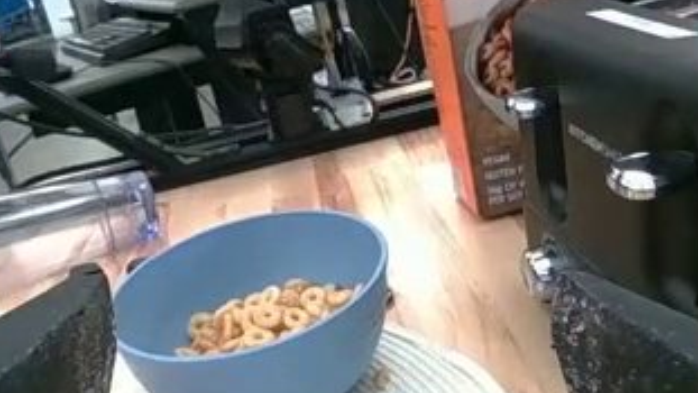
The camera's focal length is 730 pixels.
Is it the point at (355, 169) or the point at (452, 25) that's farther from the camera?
The point at (355, 169)
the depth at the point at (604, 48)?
Roughly 11.8 inches
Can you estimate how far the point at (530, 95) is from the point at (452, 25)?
Roughly 6.0 inches
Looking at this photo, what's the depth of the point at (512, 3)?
Roughly 19.4 inches
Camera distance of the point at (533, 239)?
Roughly 16.3 inches
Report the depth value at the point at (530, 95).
Roughly 14.1 inches
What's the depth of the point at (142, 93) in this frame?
Roughly 49.2 inches
